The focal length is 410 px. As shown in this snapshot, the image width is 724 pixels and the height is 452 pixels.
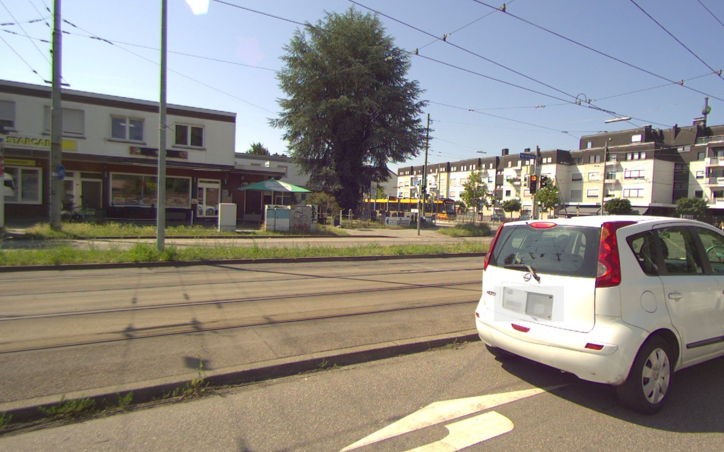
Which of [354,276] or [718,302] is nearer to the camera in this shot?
[718,302]

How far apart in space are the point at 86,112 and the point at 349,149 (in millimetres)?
20028

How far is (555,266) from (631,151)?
2850 inches

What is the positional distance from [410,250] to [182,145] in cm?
1851

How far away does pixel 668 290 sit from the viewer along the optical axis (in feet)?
11.1

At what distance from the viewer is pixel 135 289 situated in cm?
698

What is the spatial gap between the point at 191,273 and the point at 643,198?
69.3 meters

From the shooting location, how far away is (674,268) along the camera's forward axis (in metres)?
3.84

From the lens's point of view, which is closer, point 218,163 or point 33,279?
point 33,279

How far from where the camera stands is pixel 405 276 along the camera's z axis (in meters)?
9.05

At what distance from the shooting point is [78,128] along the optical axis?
2330 centimetres

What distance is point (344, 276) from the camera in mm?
8786

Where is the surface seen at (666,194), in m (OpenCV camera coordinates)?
(47.49, -4.68, 62.48)

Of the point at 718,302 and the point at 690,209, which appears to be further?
the point at 690,209

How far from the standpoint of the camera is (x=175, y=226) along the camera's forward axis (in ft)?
67.8

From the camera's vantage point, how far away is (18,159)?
23594mm

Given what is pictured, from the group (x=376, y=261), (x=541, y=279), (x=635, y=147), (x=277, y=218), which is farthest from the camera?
(x=635, y=147)

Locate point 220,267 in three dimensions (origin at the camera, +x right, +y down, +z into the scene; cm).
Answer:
(-321, 91, 955)

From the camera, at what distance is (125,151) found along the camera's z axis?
79.6 ft

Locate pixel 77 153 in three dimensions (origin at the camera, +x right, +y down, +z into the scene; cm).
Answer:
(-1557, -383, 2328)

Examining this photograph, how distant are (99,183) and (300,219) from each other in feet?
43.7

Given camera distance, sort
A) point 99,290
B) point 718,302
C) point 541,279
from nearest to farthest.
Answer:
point 541,279, point 718,302, point 99,290

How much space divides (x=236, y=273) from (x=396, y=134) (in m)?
26.8
